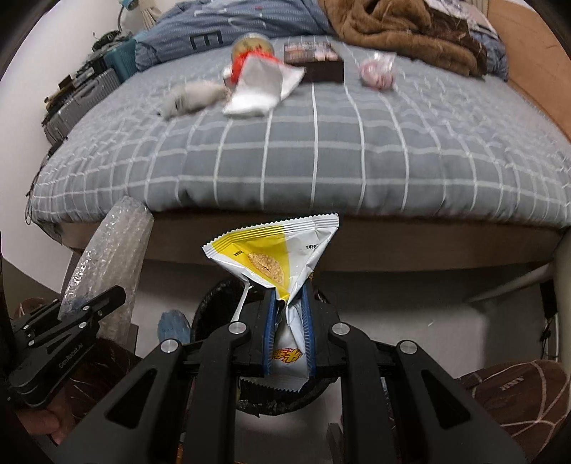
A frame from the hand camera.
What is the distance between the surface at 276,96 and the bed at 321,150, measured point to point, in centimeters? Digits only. 9.3
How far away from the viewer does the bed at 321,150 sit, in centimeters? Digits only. 20.4
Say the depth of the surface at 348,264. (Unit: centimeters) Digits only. 37.8
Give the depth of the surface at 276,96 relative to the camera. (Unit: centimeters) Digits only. 22.3
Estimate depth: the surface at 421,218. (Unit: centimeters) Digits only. 24.5
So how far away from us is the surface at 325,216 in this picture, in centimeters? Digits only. 12.4
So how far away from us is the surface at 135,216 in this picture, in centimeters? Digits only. 17.9
